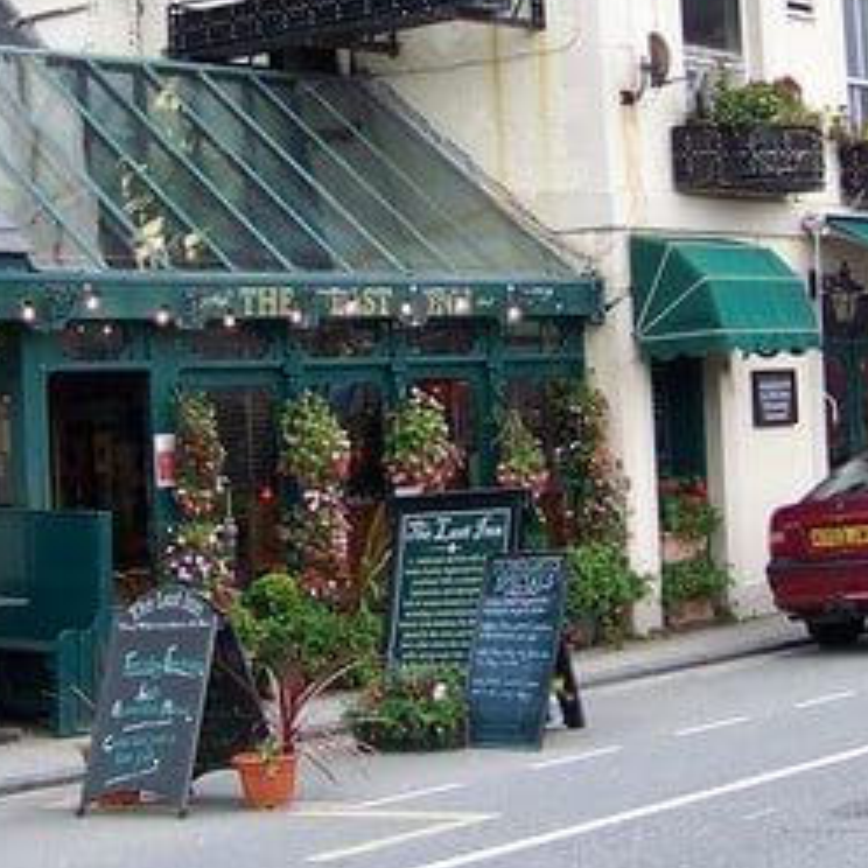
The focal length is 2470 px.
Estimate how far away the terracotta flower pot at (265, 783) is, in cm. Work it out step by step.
Opposite edges: (232, 766), (299, 766)
Physical size: about 33.1 cm
Size in pixels = 299 - 232 = 67 px
Distance = focal length * physical size / size in pixels = 2470 * 33.1 / 67 = 1220.3 cm
